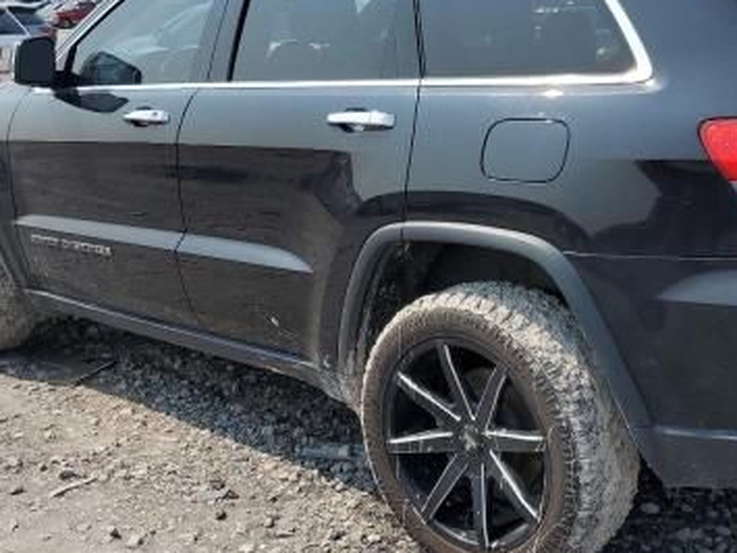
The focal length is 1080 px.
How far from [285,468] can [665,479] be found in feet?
5.13

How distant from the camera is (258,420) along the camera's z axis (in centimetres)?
419

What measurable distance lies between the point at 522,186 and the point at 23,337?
303 centimetres

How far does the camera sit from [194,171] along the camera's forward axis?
360 cm

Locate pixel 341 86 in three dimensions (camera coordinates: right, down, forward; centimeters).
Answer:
(-8, -56, 318)

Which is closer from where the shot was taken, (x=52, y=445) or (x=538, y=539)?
(x=538, y=539)

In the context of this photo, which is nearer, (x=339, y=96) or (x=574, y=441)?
(x=574, y=441)

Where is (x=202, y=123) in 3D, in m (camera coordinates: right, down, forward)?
(-0.54, -0.50, 3.56)

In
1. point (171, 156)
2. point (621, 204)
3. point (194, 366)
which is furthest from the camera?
point (194, 366)

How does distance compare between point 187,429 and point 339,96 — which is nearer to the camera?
point 339,96

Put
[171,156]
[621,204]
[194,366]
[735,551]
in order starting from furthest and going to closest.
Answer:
[194,366]
[171,156]
[735,551]
[621,204]

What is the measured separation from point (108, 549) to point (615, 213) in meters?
1.86

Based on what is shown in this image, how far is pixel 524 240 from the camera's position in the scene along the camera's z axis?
265 cm

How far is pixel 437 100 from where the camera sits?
9.46 ft

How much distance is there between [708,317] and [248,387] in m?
2.48

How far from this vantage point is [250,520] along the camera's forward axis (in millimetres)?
3474

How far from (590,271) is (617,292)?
0.27 ft

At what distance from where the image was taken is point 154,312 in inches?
157

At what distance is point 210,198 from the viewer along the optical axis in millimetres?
3561

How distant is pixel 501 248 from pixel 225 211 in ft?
3.74

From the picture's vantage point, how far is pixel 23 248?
4.51 metres

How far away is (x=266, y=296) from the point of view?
3449 mm

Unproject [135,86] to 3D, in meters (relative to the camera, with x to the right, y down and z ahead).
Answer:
(-0.83, -0.68, 3.92)
